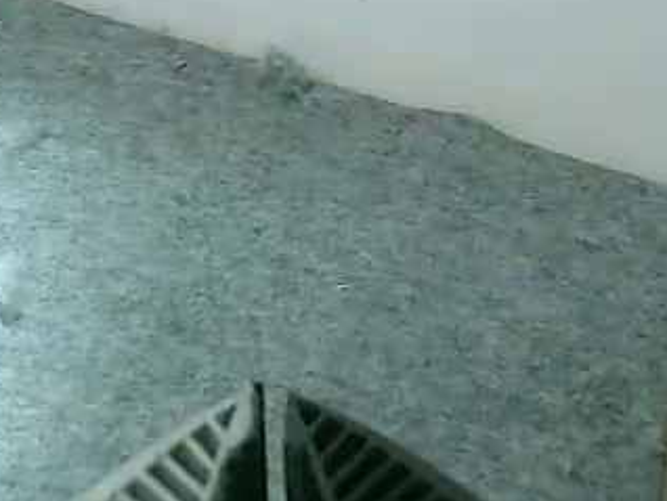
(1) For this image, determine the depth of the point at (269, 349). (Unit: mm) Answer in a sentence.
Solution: In this image, the depth of the point at (269, 349) is roughly 308 mm.
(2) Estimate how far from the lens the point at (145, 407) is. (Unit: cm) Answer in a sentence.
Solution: Along the camera's viewing axis, the point at (145, 407) is 28.9 cm out.
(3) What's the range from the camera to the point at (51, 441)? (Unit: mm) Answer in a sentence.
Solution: The point at (51, 441) appears at a camera distance of 279 mm.
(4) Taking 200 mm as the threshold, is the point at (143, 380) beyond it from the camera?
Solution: yes
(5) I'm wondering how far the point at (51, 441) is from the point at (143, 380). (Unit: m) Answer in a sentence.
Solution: In the real scene, the point at (143, 380) and the point at (51, 441) are separated by 0.032 m, point to point.
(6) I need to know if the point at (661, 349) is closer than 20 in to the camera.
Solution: yes
